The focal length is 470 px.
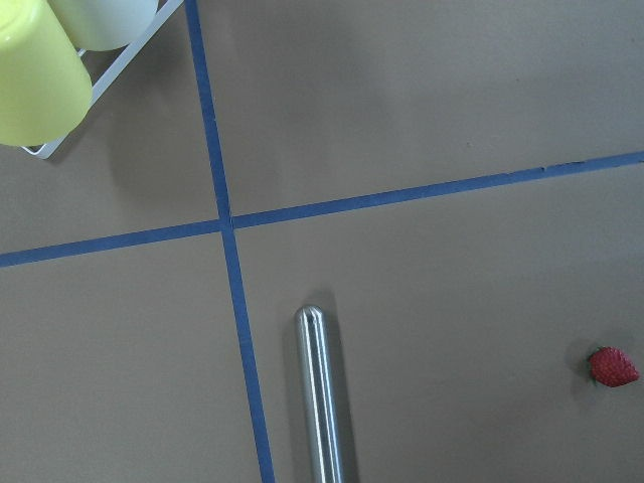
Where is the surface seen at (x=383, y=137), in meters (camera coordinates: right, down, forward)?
(0.050, -0.087, 0.381)

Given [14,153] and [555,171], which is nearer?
[14,153]

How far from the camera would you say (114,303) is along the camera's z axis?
0.357 m

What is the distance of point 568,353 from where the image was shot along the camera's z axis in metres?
0.382

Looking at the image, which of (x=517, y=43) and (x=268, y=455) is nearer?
(x=268, y=455)

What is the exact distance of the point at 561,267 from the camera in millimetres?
386

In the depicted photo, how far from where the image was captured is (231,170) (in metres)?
0.370

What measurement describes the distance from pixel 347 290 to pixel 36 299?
9.30 inches

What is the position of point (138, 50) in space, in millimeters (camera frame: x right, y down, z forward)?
(-145, -153, 369)

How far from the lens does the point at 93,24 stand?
27.2cm

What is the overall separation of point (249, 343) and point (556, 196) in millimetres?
279

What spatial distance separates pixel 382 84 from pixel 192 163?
6.56 inches

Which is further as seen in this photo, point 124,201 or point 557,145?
point 557,145

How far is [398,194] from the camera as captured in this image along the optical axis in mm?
379

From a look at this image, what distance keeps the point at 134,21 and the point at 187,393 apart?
0.260 metres

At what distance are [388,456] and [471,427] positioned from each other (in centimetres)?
7.0

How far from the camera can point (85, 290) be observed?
1.166 ft

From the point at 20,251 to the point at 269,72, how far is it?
0.773ft

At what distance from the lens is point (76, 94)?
0.275 meters

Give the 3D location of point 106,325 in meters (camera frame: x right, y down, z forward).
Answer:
(-0.164, 0.062, 0.355)

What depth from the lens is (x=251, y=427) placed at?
359 millimetres
